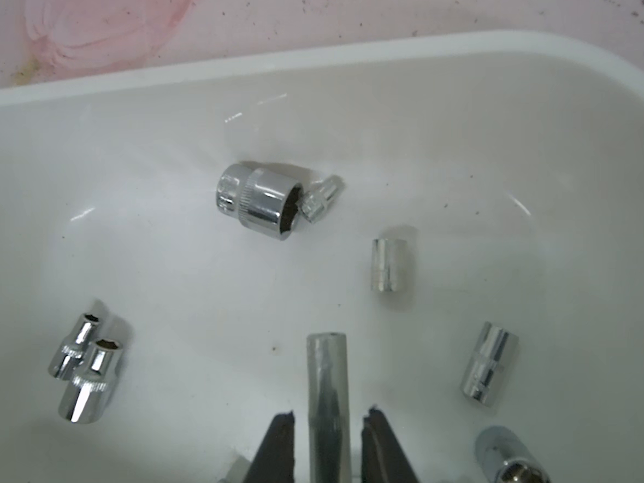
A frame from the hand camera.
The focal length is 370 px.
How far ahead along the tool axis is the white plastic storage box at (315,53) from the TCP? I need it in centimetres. 4.5 centimetres
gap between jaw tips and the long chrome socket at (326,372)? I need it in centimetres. 2.2 centimetres
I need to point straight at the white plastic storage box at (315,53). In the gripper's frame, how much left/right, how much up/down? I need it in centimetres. left by 0.3 centimetres, up by 8.2 centimetres
